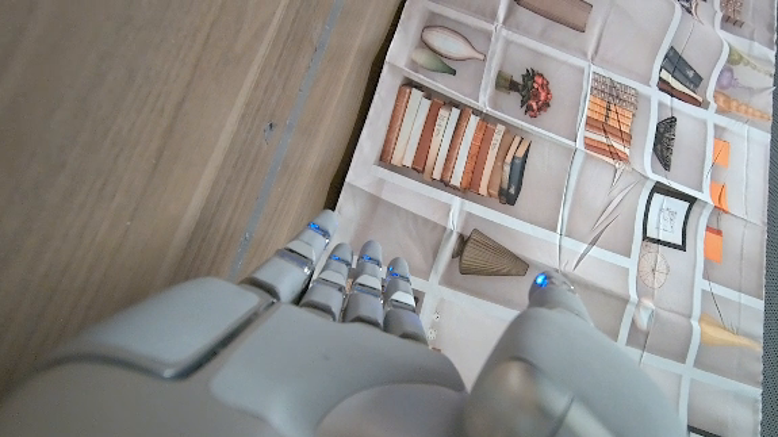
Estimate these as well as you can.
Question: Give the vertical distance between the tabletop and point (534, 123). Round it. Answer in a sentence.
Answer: Point (534, 123) is 31 centimetres above the tabletop.

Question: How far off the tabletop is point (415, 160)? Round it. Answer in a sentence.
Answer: Relative to the tabletop, the height of point (415, 160) is 12 centimetres.

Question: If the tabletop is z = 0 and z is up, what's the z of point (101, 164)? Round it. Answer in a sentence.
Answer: Relative to the tabletop, the height of point (101, 164) is 0 centimetres.

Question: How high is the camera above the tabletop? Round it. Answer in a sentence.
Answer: The lens's height over the tabletop is 12 centimetres.

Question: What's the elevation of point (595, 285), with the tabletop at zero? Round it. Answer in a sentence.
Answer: Point (595, 285) is 48 centimetres above the tabletop.

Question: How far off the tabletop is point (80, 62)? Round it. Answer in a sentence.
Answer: Measured up from the tabletop, point (80, 62) is at 0 centimetres.

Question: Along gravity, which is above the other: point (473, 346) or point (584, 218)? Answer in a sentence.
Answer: Of point (473, 346) and point (584, 218), point (584, 218) is higher.

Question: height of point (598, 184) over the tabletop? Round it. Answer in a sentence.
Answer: Point (598, 184) is 45 centimetres above the tabletop.

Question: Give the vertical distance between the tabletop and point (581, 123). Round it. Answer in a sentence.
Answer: Relative to the tabletop, the height of point (581, 123) is 40 centimetres.

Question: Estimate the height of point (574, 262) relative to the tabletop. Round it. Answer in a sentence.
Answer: Relative to the tabletop, the height of point (574, 262) is 44 centimetres.

